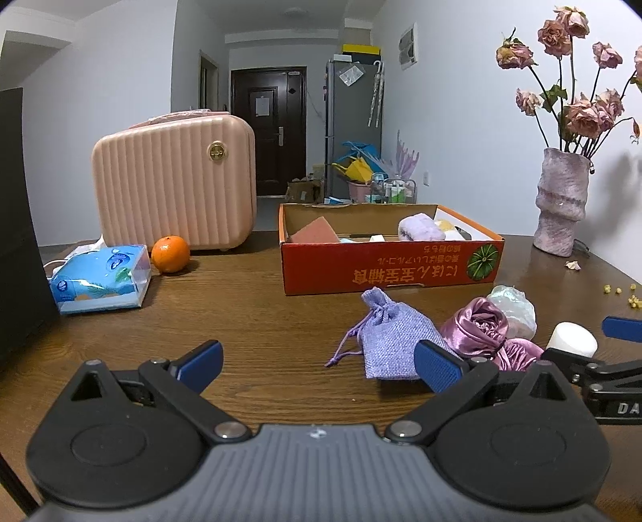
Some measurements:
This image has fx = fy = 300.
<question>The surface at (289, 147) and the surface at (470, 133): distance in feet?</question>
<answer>approximately 11.8 ft</answer>
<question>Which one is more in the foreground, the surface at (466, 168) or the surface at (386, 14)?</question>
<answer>the surface at (466, 168)</answer>
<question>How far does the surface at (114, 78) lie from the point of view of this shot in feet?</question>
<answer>approximately 6.2 ft</answer>
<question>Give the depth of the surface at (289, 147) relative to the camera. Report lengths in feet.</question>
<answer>approximately 14.4 ft</answer>
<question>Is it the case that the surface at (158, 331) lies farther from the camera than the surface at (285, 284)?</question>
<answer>no</answer>
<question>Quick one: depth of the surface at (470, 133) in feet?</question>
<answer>approximately 4.0 ft</answer>
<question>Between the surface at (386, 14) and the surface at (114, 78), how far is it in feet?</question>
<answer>approximately 8.8 ft</answer>
